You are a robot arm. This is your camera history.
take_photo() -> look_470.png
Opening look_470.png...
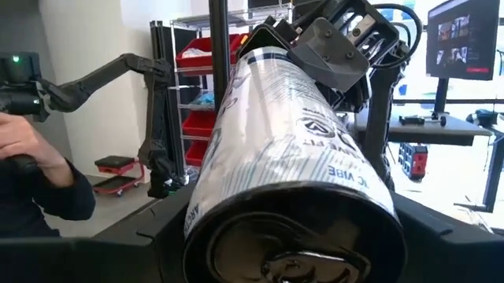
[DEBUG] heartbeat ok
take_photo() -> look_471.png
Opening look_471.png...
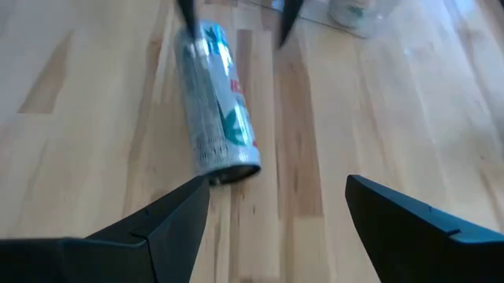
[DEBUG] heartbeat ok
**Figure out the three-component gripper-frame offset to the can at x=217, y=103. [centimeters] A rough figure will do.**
Left by 4 centimetres, up by 1 centimetre, forward by 11 centimetres.

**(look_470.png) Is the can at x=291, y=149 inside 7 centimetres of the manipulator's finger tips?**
Yes.

